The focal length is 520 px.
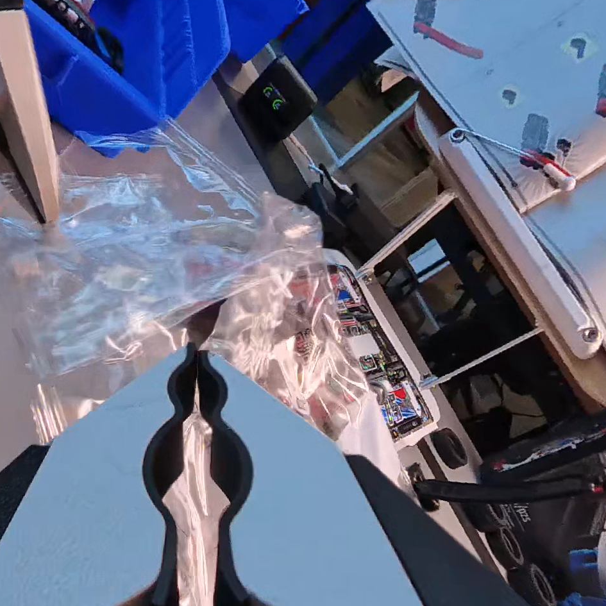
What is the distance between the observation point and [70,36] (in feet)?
0.964

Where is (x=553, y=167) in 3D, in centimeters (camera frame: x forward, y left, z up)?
(46.6, -17.9, 9.3)

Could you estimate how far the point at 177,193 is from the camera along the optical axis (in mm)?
225

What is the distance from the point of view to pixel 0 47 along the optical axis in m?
0.168

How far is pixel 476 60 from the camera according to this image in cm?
50.9

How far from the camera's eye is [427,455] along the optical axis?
1.708 feet

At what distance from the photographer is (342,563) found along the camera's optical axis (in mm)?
71

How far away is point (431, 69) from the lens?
512 millimetres

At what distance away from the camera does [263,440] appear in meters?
0.095

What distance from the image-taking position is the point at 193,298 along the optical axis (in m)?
0.183
